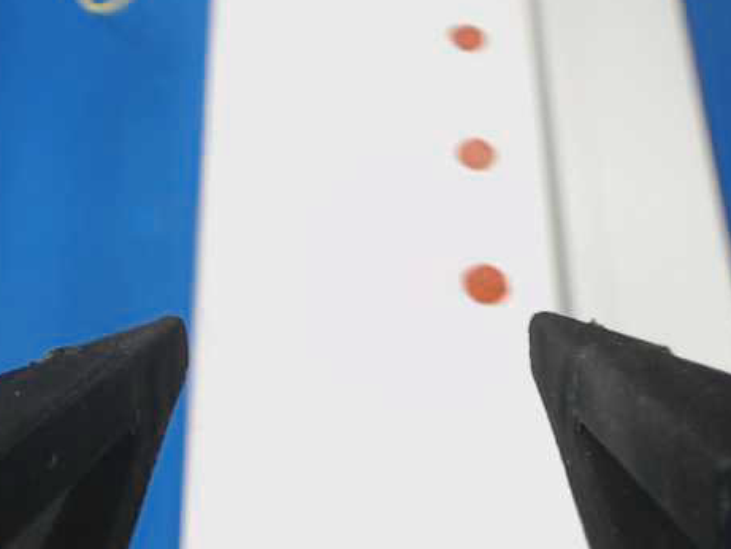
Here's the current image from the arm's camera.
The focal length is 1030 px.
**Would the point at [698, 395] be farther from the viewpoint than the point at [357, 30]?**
no

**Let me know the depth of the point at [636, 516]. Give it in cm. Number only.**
13

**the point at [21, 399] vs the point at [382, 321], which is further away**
point at [382, 321]

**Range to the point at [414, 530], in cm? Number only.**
36

